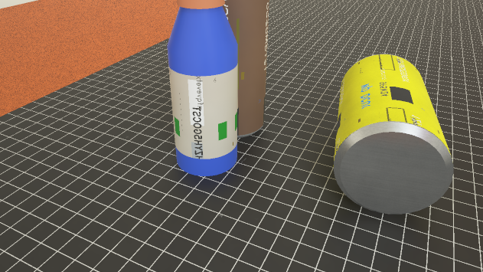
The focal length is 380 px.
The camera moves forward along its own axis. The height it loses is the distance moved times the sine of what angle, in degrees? Roughly 32 degrees.
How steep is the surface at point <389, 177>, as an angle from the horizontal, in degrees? Roughly 90 degrees.
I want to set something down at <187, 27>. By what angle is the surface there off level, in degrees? Roughly 69 degrees.
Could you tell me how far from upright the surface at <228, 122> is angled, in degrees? Roughly 0 degrees.
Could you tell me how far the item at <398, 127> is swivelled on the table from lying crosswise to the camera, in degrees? Roughly 75 degrees.
